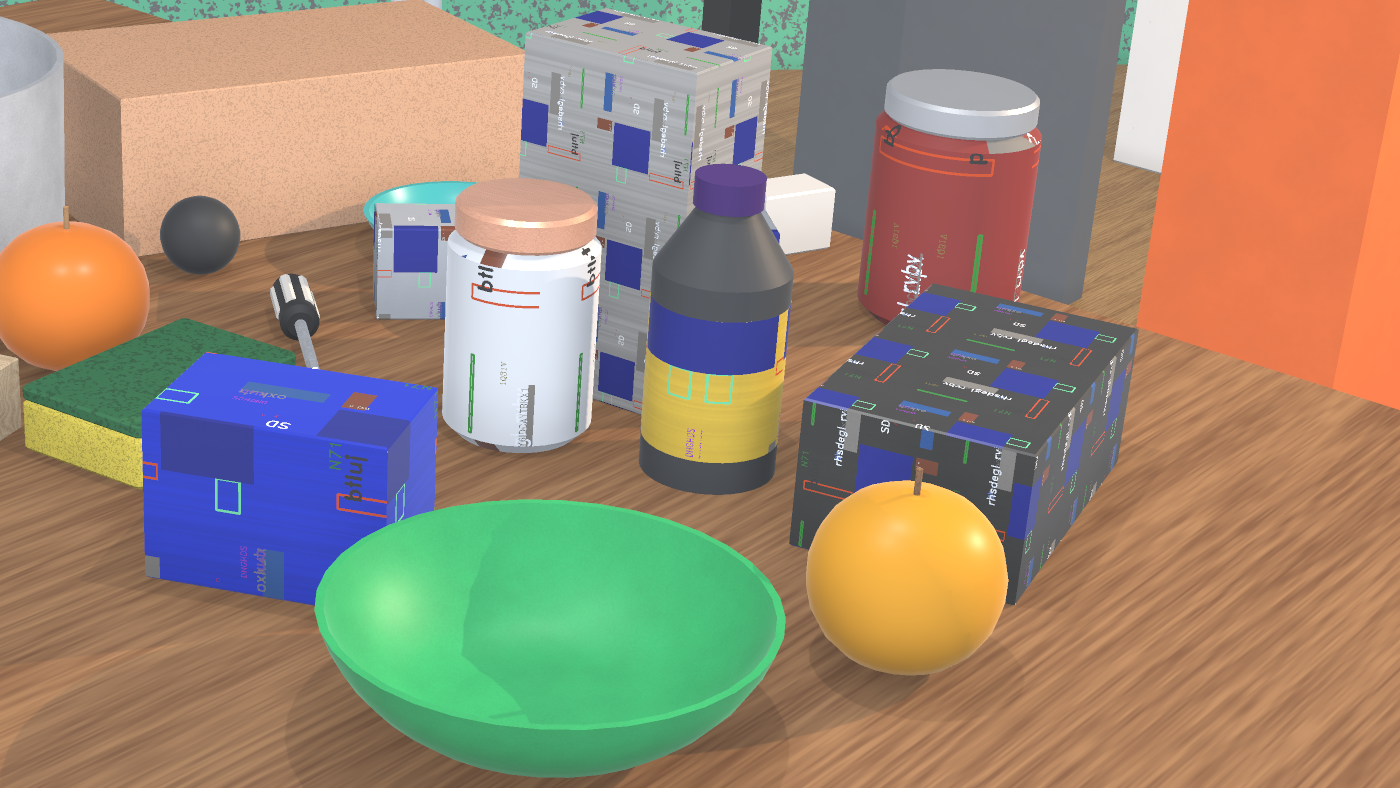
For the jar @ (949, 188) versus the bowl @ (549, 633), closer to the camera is the bowl.
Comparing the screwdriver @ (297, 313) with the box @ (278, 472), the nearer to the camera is the box.
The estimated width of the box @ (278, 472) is 113 millimeters.
